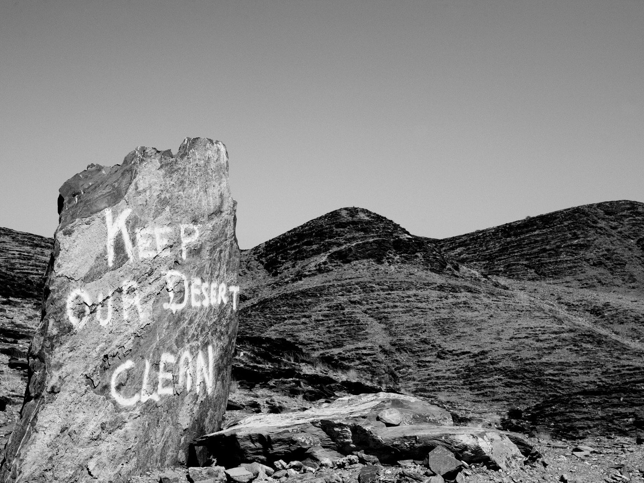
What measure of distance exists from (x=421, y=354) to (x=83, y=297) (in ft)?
54.0

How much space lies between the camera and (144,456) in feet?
23.1

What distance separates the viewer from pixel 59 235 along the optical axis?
693cm

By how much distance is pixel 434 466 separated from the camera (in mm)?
6252

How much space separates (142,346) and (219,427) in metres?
1.87

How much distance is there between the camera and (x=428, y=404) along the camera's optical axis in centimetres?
885

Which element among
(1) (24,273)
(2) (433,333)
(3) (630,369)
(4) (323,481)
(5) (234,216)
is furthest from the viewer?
(1) (24,273)

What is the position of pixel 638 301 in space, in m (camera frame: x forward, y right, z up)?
(33.14, 17.17, -3.25)

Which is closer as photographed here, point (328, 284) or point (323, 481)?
point (323, 481)

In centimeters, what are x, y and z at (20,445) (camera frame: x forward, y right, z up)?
(626, -303, -205)

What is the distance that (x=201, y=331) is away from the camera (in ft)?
26.5

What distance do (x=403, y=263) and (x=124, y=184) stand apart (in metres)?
26.1

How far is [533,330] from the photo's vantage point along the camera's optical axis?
920 inches

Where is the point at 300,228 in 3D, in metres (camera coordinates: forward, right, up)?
(42.72, -1.48, 0.92)

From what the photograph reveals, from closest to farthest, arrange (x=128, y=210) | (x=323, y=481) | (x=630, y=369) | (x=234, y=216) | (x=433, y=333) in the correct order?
(x=323, y=481), (x=128, y=210), (x=234, y=216), (x=630, y=369), (x=433, y=333)

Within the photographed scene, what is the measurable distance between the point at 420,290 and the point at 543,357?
353 inches

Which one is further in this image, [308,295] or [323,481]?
[308,295]

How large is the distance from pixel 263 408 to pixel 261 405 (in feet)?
0.72

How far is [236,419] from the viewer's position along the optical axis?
1021 centimetres

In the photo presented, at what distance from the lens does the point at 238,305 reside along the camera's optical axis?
9.14 m

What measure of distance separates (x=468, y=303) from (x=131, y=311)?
21.8 m

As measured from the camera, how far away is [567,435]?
12.7 meters

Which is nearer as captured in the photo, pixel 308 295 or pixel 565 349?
pixel 565 349
